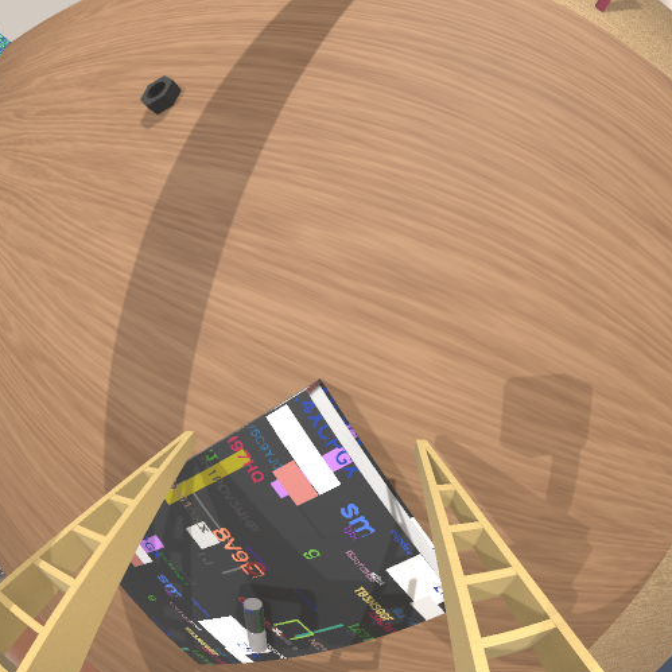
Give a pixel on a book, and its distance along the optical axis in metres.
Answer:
(284,543), 0.125 metres

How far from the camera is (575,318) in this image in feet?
0.461

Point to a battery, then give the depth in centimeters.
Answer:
(255, 624), 11.7 centimeters

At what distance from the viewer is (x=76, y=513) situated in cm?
18.5

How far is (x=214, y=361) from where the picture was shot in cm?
16.5

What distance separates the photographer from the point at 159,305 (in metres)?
0.170

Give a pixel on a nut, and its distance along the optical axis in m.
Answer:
(164, 97), 0.160 m

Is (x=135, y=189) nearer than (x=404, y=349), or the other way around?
(x=404, y=349)

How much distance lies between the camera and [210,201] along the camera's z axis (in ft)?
0.544

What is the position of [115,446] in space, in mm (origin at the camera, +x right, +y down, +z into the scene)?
(-151, 75, 176)

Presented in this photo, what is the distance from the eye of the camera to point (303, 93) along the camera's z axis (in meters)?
0.159

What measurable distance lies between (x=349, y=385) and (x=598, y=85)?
0.288 metres

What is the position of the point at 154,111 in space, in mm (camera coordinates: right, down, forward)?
(-134, -161, 168)

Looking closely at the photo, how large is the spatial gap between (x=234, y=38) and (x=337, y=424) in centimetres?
28.4

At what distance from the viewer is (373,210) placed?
6.07 inches

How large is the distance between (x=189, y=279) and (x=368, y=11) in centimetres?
23.6

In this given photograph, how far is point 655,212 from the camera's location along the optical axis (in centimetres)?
13.0

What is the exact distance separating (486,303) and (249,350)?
0.122 meters
